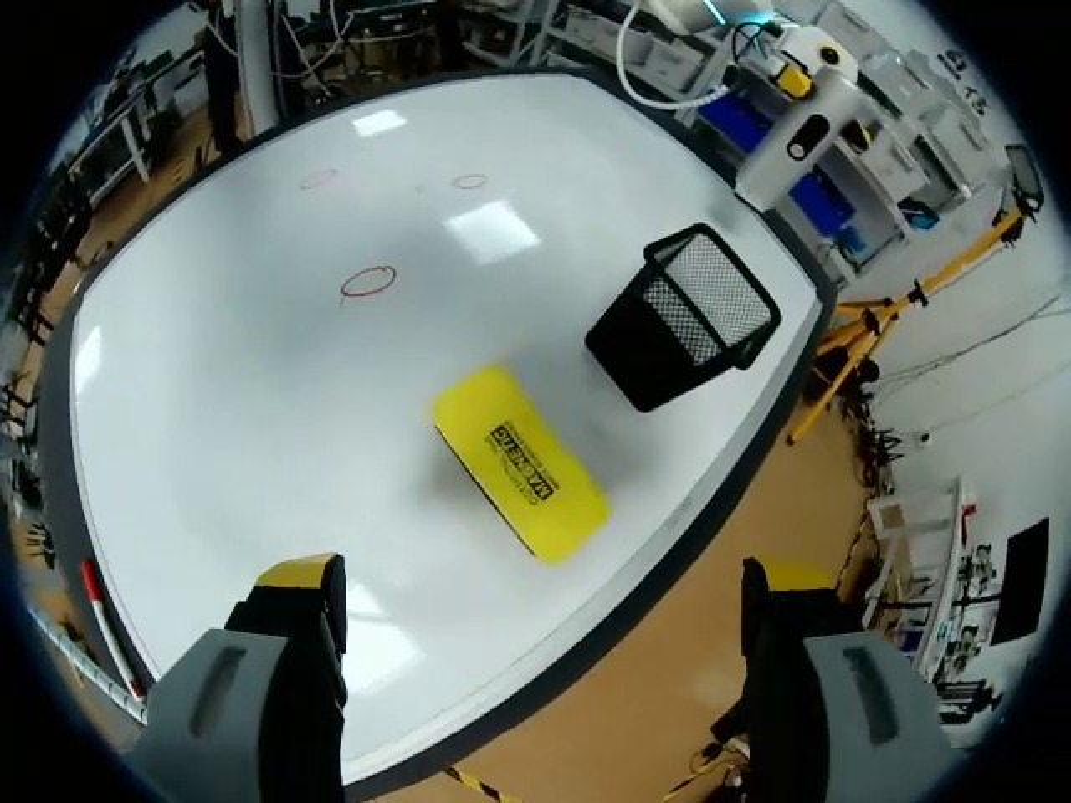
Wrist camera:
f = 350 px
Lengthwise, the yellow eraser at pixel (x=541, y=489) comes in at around 110 mm.
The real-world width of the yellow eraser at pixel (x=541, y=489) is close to 49 mm.
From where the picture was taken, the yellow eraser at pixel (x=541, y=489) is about 184 mm away.
